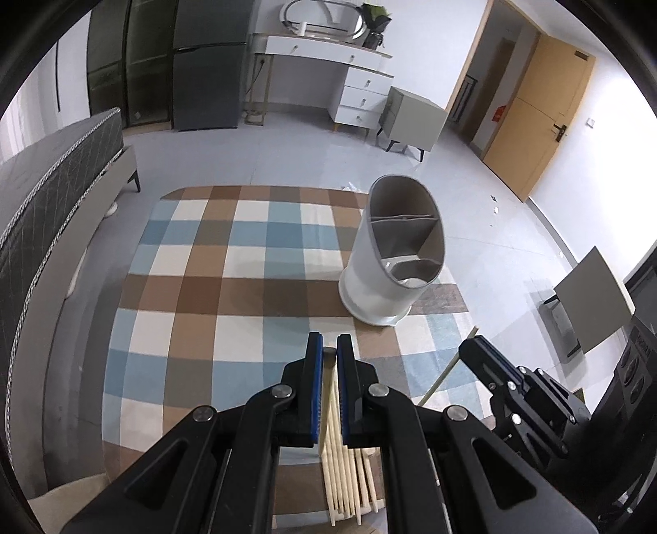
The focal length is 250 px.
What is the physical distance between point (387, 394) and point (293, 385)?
0.102ft

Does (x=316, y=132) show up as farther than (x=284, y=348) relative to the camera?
Yes

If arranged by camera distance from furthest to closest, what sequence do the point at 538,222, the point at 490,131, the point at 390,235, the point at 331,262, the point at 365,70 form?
the point at 490,131, the point at 538,222, the point at 365,70, the point at 331,262, the point at 390,235

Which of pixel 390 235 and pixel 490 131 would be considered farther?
pixel 490 131

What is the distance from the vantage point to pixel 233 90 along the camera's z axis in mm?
1216

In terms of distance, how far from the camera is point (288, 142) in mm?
1427

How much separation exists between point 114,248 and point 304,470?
0.97 metres

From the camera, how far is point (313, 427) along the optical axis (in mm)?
62

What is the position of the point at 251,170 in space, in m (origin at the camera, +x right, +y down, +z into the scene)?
(-0.384, -0.548, 1.145)

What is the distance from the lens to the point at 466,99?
288.2cm

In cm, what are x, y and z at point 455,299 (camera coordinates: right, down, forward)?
(23.3, 3.5, 42.1)

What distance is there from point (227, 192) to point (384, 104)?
163.2 centimetres

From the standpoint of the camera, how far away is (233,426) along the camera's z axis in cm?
6.1

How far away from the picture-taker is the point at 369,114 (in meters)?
1.56

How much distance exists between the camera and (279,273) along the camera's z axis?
373 mm

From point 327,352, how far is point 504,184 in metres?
2.99

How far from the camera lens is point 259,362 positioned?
0.29m
